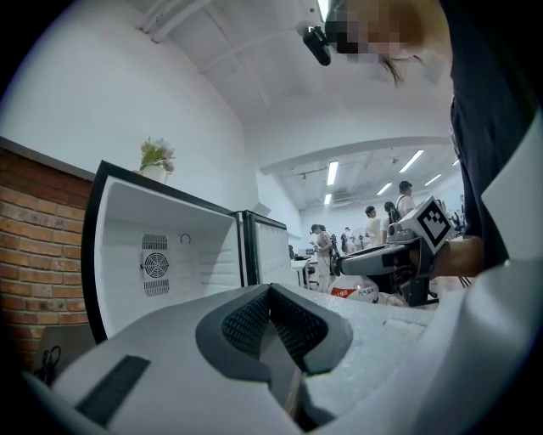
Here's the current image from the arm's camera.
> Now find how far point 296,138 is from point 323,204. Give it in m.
3.65
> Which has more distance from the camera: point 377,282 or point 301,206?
point 301,206
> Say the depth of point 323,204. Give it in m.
4.73
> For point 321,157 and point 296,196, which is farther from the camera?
point 296,196
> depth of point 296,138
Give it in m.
1.54
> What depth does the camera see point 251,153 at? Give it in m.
1.75
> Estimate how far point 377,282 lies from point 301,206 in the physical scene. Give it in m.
5.01
